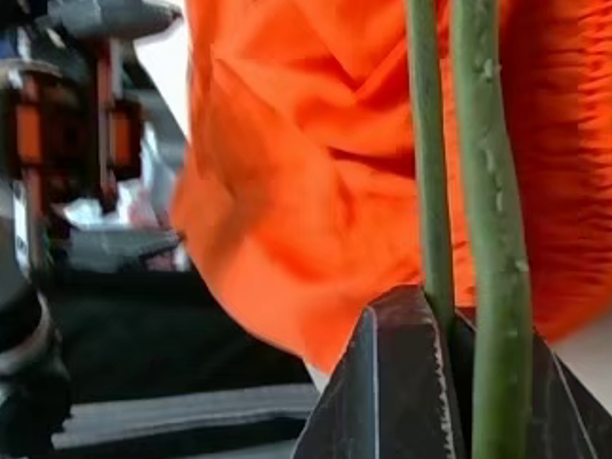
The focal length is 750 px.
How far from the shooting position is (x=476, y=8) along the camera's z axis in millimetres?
66

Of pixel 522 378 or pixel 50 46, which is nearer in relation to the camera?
pixel 522 378

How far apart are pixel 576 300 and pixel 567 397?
2.61 inches

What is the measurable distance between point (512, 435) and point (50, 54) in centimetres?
29.3

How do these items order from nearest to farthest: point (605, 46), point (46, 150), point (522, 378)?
1. point (522, 378)
2. point (605, 46)
3. point (46, 150)

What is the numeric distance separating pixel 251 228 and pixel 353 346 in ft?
0.64

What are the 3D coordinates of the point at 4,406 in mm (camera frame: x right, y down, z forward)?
(-166, 99, 428)

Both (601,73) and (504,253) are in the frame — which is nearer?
(504,253)

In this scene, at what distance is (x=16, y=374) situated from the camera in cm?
43.2

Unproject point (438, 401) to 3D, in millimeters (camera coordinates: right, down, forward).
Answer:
(12, 15, 66)

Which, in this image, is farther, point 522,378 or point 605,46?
point 605,46

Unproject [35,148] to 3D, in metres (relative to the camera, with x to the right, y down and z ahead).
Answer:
(-0.102, -0.030, 0.297)

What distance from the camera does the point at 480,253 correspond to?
6.4cm

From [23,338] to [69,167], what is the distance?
16.6 cm

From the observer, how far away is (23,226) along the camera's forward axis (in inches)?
11.66

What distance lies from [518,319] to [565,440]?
1.2 centimetres

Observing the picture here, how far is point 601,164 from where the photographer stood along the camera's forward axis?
0.402 feet

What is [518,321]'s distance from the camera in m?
0.06

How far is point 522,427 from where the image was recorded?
0.06 m

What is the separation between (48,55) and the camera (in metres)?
0.31

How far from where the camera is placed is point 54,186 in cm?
30.1

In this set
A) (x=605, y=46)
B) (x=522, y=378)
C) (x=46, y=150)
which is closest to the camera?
(x=522, y=378)

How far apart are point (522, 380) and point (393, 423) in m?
0.01
